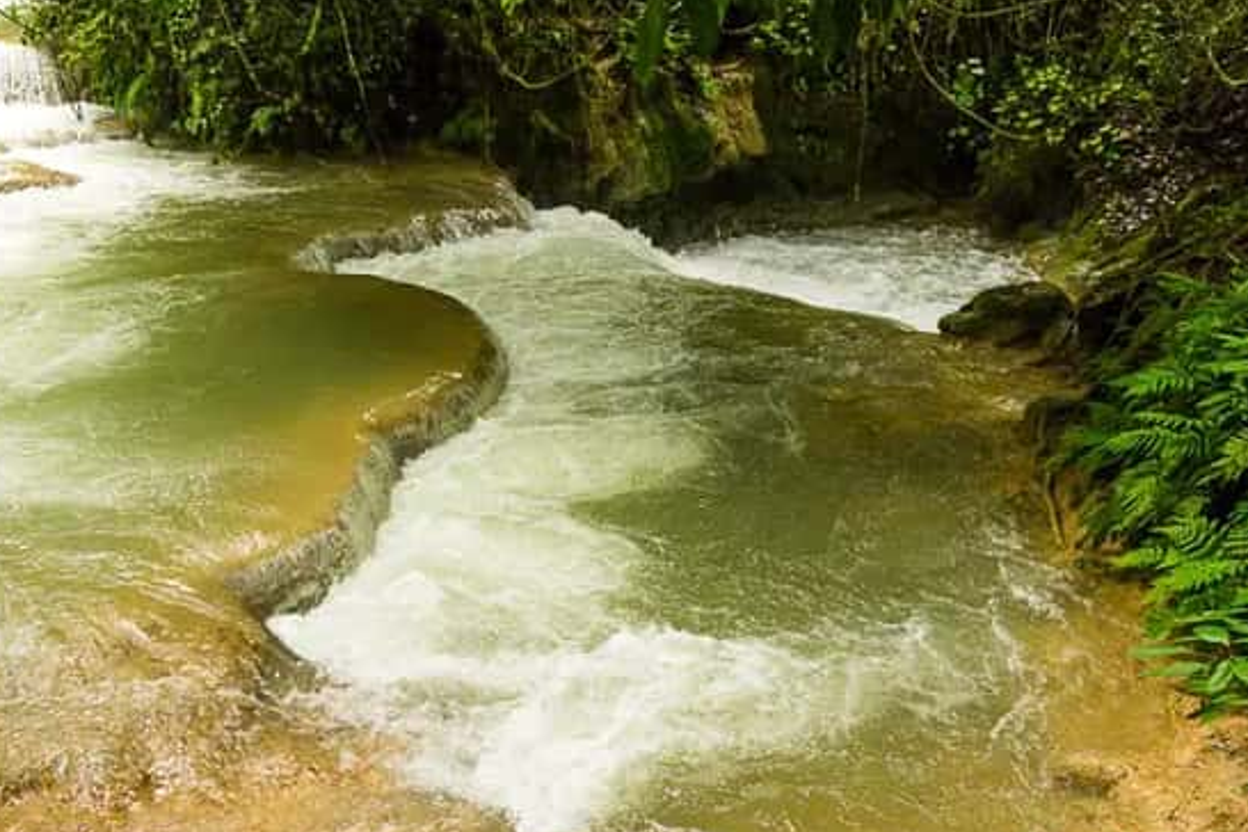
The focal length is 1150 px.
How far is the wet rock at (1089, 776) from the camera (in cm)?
342.6
